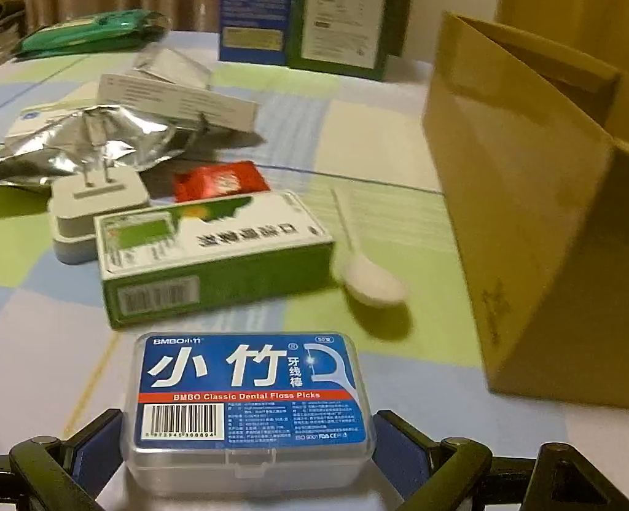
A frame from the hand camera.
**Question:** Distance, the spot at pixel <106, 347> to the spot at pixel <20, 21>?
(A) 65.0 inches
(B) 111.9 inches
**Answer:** (A)

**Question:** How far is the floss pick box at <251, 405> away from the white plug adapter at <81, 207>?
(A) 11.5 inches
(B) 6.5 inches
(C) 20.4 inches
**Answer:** (B)

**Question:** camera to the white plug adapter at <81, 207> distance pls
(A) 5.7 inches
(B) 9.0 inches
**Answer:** (B)

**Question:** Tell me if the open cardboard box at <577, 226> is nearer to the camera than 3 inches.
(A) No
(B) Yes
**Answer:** (A)

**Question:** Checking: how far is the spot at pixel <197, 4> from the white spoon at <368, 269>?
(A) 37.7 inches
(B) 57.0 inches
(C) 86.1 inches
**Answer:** (B)

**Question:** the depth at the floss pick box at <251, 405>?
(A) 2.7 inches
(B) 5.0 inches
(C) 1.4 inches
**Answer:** (B)

